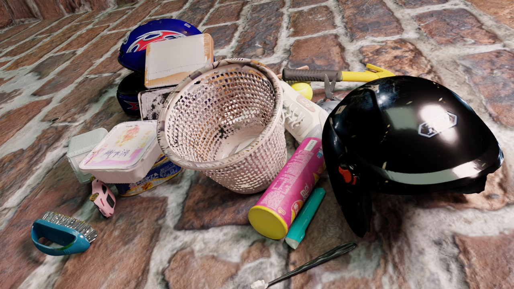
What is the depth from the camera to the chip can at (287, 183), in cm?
66.7
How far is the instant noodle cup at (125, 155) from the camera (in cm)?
77.8
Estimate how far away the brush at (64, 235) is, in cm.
68.4
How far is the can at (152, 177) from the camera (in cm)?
81.2
